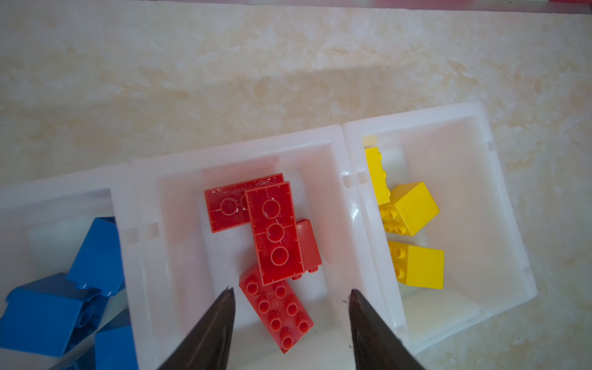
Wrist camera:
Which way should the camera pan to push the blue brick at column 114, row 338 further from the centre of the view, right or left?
right
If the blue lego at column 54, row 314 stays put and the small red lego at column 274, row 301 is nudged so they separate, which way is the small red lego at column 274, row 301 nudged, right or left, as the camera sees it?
right
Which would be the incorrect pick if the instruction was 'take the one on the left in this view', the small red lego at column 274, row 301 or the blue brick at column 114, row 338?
the small red lego
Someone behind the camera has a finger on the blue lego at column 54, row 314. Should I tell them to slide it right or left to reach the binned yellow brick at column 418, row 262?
right
